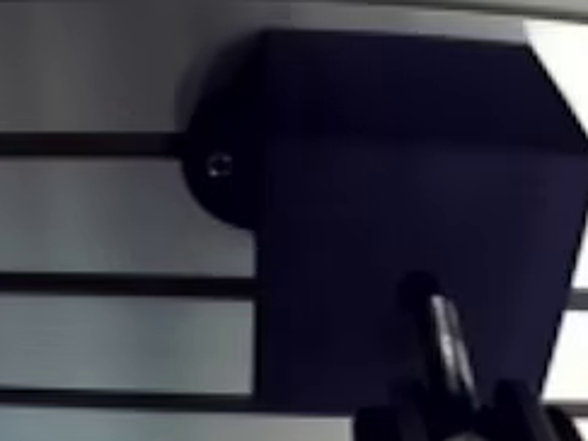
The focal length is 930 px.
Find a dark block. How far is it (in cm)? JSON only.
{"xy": [364, 180], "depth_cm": 19.4}
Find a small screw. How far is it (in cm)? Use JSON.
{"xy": [218, 170], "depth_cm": 25.6}
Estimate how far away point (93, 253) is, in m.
0.288
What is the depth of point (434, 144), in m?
0.192
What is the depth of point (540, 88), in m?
0.221
